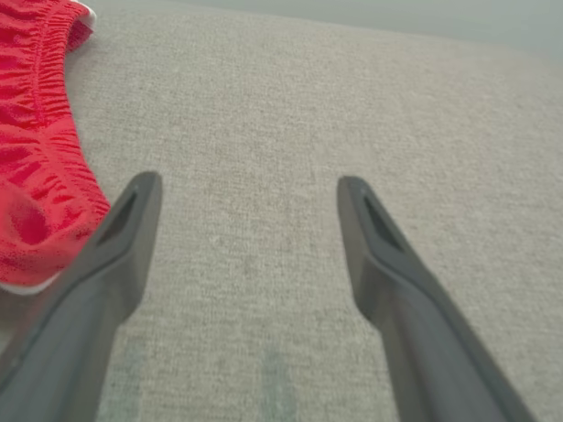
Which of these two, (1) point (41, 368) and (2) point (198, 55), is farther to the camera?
(2) point (198, 55)

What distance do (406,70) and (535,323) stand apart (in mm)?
197

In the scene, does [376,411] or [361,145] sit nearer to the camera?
[376,411]

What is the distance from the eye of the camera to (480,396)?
0.065 metres

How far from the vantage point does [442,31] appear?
0.665 meters

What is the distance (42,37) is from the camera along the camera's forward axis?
0.719 feet

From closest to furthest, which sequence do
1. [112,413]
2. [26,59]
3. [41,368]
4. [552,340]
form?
[41,368]
[112,413]
[552,340]
[26,59]

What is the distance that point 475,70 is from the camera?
34.3 cm

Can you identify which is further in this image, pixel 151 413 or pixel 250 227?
pixel 250 227

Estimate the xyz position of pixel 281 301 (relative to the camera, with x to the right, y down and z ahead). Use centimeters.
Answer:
(0.0, 3.3, 16.8)

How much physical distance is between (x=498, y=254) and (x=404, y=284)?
145 mm

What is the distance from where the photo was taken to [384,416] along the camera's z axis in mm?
147

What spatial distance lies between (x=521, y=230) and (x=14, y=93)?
248 millimetres

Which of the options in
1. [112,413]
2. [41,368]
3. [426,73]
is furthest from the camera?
[426,73]

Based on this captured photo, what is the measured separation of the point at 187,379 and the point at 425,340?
0.094 m

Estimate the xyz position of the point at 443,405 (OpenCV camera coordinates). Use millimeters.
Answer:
(22, 27, 65)

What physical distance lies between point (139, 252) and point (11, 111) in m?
0.147

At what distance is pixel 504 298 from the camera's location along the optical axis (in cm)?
18.8

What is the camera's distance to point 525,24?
65.3 cm

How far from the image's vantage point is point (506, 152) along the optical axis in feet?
0.857

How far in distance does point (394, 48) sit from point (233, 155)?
0.203m

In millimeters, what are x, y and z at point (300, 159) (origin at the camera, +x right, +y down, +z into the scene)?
(9, -26, 223)

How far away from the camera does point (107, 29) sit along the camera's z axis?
0.942 ft
